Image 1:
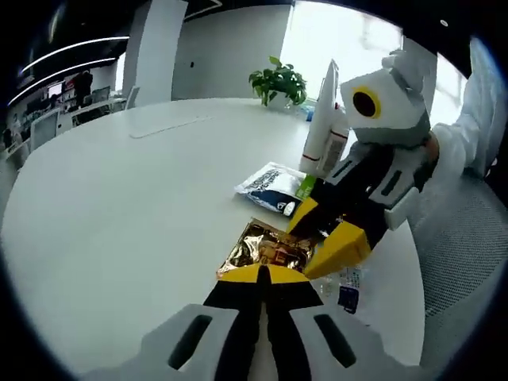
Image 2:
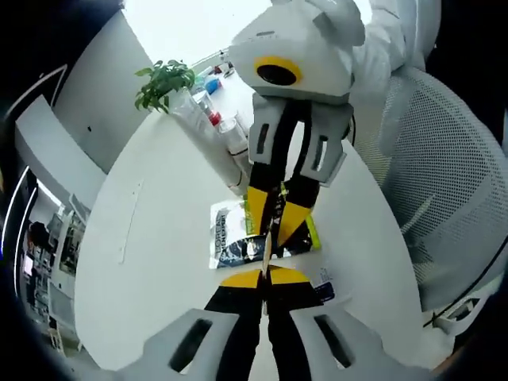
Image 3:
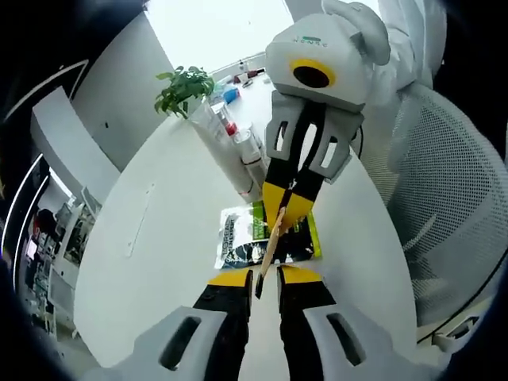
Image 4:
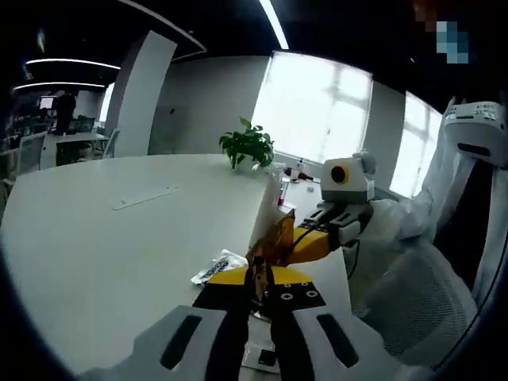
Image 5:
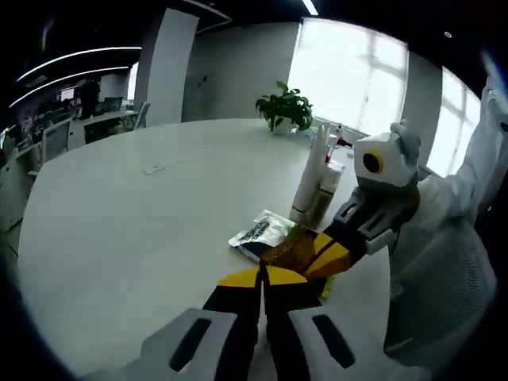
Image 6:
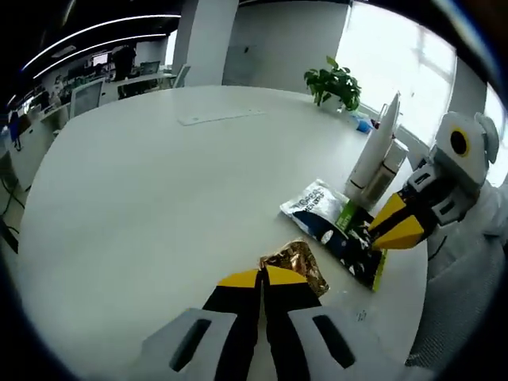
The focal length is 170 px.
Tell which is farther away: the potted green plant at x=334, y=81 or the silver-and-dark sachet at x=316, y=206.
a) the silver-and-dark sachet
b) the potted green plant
b)
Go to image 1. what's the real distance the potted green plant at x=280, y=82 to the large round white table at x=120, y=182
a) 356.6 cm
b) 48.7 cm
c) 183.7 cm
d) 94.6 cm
d)
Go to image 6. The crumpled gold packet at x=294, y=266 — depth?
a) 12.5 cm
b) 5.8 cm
a)
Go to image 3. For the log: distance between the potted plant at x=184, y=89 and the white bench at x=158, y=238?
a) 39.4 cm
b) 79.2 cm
b)
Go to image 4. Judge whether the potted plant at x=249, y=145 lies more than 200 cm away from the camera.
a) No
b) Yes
a)
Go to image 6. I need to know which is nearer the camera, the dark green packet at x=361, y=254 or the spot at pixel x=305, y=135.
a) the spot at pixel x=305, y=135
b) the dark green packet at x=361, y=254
b)
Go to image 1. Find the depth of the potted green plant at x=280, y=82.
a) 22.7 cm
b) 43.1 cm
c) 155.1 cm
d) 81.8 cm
d)
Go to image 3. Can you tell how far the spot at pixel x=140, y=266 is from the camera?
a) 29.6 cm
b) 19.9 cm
a)
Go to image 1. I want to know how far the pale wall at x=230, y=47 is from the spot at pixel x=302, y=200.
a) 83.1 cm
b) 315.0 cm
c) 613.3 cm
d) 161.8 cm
b)
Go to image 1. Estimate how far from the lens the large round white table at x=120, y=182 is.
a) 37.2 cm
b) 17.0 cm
b)
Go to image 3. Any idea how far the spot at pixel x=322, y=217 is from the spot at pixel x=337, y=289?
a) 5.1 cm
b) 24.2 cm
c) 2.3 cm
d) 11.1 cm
d)
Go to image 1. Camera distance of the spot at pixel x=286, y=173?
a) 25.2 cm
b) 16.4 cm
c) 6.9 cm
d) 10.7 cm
a)
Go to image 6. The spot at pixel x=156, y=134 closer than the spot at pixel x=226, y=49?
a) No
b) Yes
b)
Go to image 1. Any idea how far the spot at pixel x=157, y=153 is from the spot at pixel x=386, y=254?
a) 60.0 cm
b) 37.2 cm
b)
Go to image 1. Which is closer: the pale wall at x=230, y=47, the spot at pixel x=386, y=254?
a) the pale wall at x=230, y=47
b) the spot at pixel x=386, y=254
b)
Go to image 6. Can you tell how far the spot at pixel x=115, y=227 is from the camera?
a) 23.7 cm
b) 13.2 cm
b)
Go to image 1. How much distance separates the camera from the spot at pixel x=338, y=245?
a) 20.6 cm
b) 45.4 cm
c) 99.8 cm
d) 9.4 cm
d)
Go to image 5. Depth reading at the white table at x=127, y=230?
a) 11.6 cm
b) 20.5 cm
b)
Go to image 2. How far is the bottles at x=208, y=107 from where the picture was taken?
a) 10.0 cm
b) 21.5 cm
b)
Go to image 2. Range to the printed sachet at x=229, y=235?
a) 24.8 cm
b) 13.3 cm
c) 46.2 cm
a)
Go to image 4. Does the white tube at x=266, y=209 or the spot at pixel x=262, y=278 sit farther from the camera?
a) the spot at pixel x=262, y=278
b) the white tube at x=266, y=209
b)
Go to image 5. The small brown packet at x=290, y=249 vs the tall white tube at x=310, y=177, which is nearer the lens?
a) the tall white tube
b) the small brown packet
b)
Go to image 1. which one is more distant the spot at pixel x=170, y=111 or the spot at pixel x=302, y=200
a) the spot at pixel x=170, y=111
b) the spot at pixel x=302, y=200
a)
